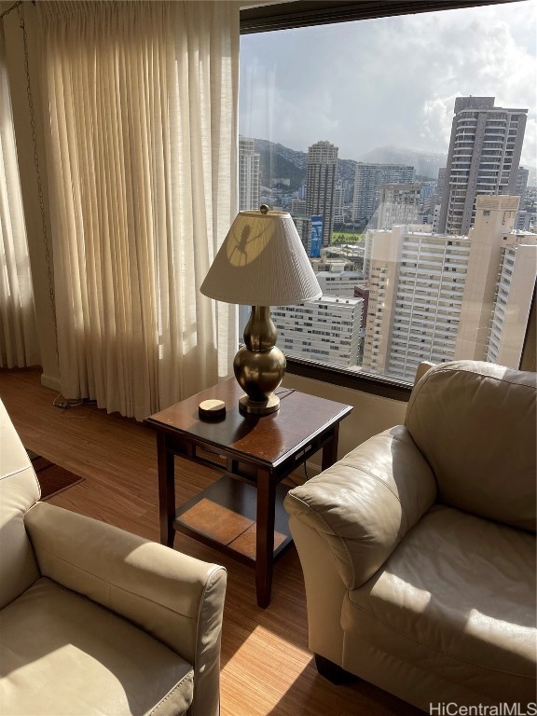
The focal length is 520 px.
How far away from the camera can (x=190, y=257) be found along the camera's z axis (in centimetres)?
255

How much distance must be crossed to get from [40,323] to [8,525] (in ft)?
8.10

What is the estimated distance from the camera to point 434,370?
5.83 feet

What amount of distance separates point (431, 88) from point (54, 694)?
2.22 m

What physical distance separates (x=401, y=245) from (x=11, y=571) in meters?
1.81

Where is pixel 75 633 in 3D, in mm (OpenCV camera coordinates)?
(-445, 634, 1199)

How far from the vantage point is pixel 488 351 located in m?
2.09

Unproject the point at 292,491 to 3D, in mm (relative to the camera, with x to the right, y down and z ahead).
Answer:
(66, 373, 1450)

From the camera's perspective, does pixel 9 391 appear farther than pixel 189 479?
Yes

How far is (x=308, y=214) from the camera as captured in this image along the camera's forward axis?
244cm

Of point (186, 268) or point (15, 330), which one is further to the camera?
point (15, 330)

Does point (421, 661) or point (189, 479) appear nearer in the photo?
point (421, 661)

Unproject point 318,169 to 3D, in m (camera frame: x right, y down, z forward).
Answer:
(0.22, -0.85, 2.34)

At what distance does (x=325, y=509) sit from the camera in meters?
1.38

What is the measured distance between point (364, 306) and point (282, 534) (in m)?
1.05

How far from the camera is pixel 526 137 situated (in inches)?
73.0

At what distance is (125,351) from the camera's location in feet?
9.77

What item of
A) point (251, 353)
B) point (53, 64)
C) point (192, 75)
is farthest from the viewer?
point (53, 64)

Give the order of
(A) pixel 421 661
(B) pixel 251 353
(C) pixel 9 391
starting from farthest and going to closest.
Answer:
(C) pixel 9 391 > (B) pixel 251 353 > (A) pixel 421 661

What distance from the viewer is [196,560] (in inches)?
48.8

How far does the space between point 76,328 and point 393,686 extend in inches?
101

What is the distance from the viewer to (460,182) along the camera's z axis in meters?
2.01

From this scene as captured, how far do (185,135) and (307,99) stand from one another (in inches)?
22.7
